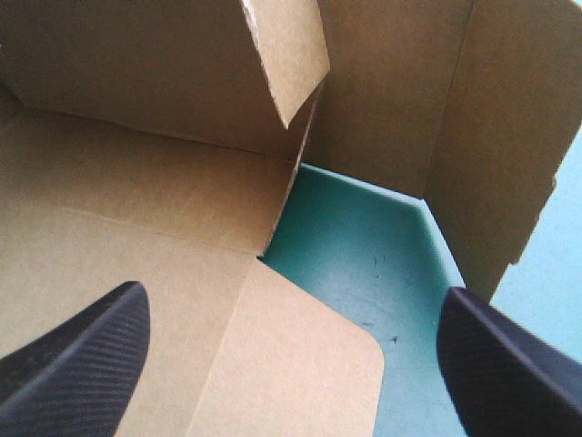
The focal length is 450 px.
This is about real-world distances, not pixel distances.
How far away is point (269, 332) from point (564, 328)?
184mm

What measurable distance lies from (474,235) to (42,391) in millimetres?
248

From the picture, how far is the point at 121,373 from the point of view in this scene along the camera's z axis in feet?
0.344

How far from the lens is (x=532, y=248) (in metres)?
0.317

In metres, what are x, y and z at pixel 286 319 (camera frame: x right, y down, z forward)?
(-0.002, 0.078, 0.288)

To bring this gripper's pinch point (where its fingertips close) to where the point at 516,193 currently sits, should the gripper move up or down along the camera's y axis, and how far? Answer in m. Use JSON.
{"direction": "up", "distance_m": 0.034}

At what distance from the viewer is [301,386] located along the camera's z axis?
0.852ft

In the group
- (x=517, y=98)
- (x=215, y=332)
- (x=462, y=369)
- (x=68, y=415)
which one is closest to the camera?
(x=68, y=415)

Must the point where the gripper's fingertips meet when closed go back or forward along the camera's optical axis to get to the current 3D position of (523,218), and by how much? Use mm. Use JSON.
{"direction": "forward", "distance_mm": 87}

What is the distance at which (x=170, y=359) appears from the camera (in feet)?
0.902

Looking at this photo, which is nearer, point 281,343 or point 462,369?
point 462,369

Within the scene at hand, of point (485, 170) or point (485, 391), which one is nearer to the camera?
point (485, 391)

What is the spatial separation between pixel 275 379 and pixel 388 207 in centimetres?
15.2

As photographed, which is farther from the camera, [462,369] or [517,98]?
[517,98]

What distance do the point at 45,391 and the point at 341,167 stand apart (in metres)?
0.293

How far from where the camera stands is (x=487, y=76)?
0.729 ft

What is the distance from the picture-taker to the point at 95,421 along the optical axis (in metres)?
0.093

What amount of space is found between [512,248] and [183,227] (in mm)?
215

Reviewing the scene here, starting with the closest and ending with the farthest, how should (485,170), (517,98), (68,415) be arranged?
(68,415) → (517,98) → (485,170)

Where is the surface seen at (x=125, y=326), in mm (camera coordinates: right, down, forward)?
(-38, 30, 106)

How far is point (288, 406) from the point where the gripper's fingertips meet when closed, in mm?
155

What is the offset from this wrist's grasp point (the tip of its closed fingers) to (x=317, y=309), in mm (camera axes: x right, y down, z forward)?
(17, 41, 170)

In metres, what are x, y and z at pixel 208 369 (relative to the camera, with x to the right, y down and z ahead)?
(-0.049, 0.103, 0.271)

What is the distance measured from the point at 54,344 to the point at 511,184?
201mm

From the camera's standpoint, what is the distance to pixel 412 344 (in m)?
0.279

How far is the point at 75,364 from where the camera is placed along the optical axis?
0.084 m

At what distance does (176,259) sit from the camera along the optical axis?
315 millimetres
